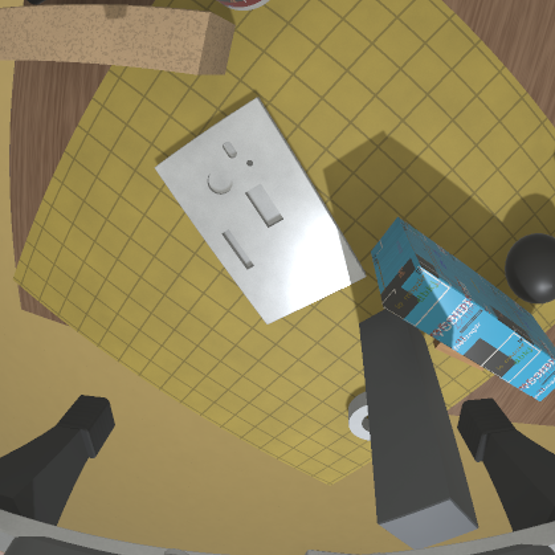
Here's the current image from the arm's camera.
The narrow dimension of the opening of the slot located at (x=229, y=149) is 7 millimeters.
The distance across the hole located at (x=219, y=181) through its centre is 20 millimeters.
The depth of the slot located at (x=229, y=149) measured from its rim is 4 millimeters.
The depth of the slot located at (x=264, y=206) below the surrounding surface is 6 millimeters.
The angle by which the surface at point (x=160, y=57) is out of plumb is 90°.
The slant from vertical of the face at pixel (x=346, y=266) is 90°.
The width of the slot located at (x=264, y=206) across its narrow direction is 14 millimeters.
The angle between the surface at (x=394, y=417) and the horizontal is 90°.
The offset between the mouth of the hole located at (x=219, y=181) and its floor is 4 millimeters.
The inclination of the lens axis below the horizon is 61°.
